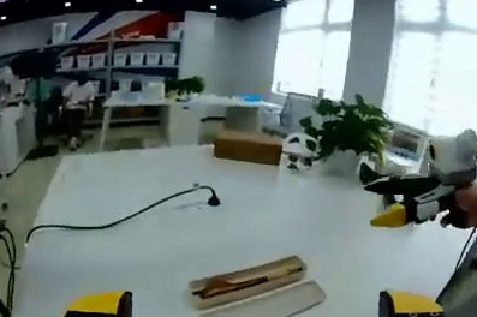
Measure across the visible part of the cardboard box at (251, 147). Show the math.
True size ≈ 30.3 cm
Opposite edges: (214, 142), (282, 151)
Apparent size = √((282 - 214)² + (151 - 142)²) = 69 px
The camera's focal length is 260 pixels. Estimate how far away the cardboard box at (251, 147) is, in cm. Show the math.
Distance from the camera = focal length × true size / apparent size = 260 × 30.3 / 69 = 114.2 cm
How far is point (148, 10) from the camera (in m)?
4.39
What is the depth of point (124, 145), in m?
3.28
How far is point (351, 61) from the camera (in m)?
2.94
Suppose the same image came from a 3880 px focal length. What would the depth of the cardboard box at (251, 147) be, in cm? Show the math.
Distance from the camera = focal length × true size / apparent size = 3880 × 30.3 / 69 = 1703.8 cm
